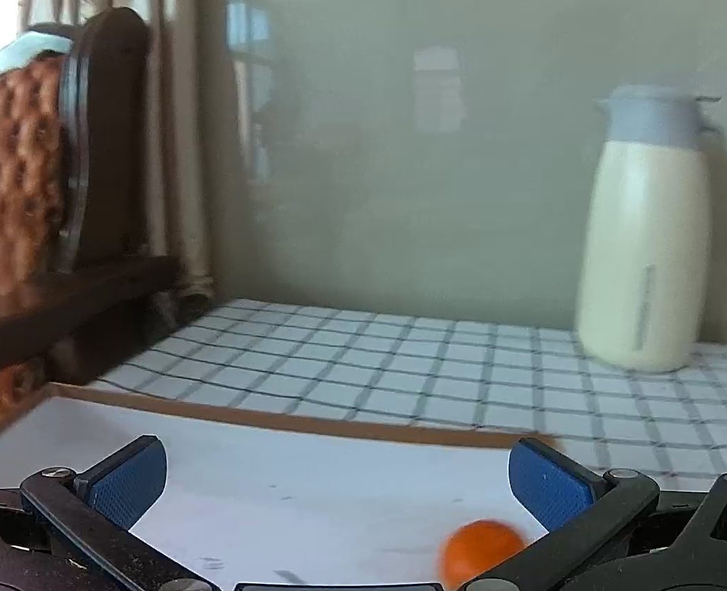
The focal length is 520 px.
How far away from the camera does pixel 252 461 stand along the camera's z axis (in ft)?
0.96

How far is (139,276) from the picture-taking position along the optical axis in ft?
1.90

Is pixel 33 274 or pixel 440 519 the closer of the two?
pixel 440 519

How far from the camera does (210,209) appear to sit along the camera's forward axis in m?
0.69

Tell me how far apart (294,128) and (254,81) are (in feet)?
0.29

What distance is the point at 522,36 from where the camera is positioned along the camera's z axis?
1.745 ft

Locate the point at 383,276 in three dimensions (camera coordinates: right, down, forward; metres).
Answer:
(0.025, -0.023, 0.647)

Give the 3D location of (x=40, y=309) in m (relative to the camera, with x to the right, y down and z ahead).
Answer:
(-0.299, 0.011, 0.421)

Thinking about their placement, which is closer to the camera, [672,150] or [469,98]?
[672,150]

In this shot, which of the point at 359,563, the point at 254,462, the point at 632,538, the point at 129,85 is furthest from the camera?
the point at 129,85

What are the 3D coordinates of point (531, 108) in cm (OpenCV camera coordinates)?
(19.3, -21.4, 55.0)

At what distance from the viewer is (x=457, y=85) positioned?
0.57 m

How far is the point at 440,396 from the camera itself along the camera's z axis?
417 mm

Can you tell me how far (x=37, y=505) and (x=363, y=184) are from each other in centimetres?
58.4

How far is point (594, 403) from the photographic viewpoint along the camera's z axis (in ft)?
1.31

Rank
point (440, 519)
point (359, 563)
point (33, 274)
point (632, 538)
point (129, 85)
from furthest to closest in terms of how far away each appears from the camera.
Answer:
point (129, 85)
point (33, 274)
point (440, 519)
point (359, 563)
point (632, 538)

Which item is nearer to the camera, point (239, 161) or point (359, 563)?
point (359, 563)

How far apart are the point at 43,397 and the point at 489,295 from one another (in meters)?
0.49

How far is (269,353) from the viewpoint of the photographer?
0.50 m

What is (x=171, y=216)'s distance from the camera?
664 millimetres

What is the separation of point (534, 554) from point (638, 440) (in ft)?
1.10

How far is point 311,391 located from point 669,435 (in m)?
0.29

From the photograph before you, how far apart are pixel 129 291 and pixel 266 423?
346 mm
